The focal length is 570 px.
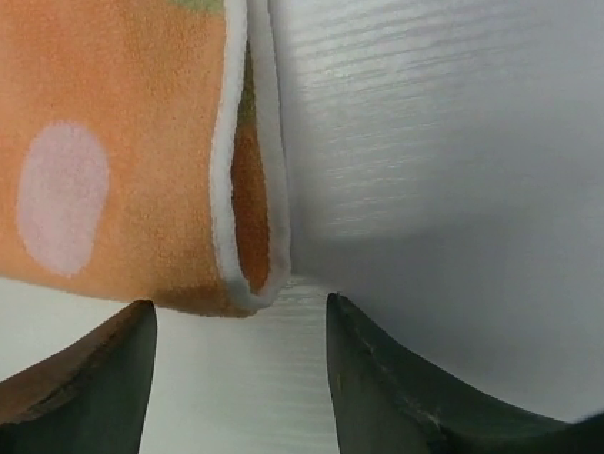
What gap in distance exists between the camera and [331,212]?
14.2 cm

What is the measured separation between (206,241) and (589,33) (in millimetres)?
90

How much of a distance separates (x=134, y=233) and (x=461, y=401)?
100mm

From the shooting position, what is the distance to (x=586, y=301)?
4.85 inches

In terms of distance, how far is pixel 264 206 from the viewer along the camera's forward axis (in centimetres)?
14.2

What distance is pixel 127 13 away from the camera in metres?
0.139

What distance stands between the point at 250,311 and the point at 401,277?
0.129 ft

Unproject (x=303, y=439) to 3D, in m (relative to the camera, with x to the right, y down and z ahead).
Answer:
(0.000, 0.064, 0.170)

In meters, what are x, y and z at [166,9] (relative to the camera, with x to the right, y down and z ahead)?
(-0.033, -0.053, 0.135)

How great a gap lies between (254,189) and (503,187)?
5.7 centimetres

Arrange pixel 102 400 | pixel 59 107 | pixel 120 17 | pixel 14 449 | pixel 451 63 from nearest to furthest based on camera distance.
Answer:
pixel 14 449 < pixel 102 400 < pixel 451 63 < pixel 120 17 < pixel 59 107

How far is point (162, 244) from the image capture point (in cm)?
14.3

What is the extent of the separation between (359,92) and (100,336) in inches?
3.03

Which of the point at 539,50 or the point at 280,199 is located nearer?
the point at 539,50

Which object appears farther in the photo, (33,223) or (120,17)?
(33,223)

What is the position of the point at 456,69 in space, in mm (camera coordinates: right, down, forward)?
(32, -33, 119)

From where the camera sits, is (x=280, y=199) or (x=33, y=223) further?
(x=33, y=223)

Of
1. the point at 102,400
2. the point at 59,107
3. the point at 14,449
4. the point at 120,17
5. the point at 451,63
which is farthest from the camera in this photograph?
the point at 59,107

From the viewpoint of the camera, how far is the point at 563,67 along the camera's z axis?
11.1 centimetres

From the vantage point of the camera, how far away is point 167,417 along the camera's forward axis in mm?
194

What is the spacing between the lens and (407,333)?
143 millimetres

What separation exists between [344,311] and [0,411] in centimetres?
7.5

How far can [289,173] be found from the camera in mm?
143
